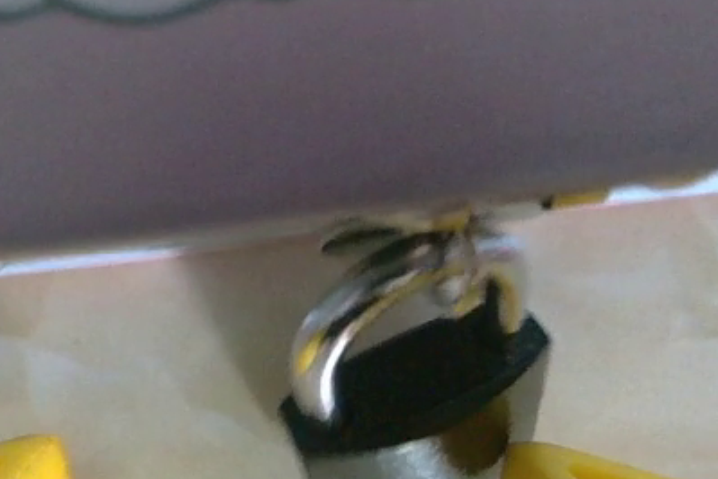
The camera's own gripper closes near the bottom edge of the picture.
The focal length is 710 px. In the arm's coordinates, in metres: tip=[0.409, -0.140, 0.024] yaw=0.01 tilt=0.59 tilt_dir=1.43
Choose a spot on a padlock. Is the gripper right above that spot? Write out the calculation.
Padlock: at (427, 429)
Where the gripper would land: (285, 475)
Error right in the image ≈ 0.013 m
Error up in the image ≈ 0.009 m
Image right, in the arm's axes = (cos(yaw), sin(yaw)) = (cos(0.01), sin(0.01)) = (1.000, 0.010)
Image up, in the arm's axes = (-sin(yaw), cos(yaw)) = (-0.010, 1.000)
Move = error right * image right + error up * image up = 0.013 * (1.000, 0.010) + 0.009 * (-0.010, 1.000) = (0.013, 0.009) m
Goal = tip + move = (0.409, -0.140) + (0.013, 0.009) = (0.422, -0.131) m
Distance to move = sqrt(0.013^2 + 0.009^2) = 0.016 m
Lined up (within 0.02 m)? 0.016 < 0.02, so yes
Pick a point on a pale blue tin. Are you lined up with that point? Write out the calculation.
Pale blue tin: at (258, 49)
Where the gripper would land: (285, 475)
Error right in the image ≈ -0.009 m
Error up in the image ≈ 0.033 m
Image right, in the arm's axes = (cos(yaw), sin(yaw)) = (cos(0.01), sin(0.01)) = (1.000, 0.010)
Image up, in the arm's axes = (-sin(yaw), cos(yaw)) = (-0.010, 1.000)
Move = error right * image right + error up * image up = -0.009 * (1.000, 0.010) + 0.033 * (-0.010, 1.000) = (-0.009, 0.033) m
Goal = tip + move = (0.409, -0.140) + (-0.009, 0.033) = (0.400, -0.107) m
Distance to move = sqrt((-0.009)^2 + 0.033^2) = 0.034 m
Lined up (within 0.02 m)? 0.034 >= 0.02, so no
